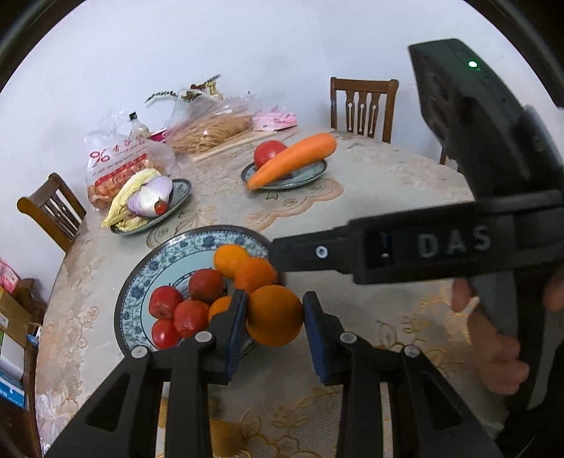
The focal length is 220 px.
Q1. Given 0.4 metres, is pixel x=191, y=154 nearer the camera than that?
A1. Nope

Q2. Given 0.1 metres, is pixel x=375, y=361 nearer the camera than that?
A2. Yep

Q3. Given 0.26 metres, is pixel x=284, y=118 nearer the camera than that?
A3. Nope

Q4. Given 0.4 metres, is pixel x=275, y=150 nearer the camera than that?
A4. Yep

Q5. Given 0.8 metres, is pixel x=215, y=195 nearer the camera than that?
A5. Yep

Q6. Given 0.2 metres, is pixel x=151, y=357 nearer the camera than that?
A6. Yep

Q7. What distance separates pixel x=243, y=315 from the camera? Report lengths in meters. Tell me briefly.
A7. 0.104 metres from the camera.

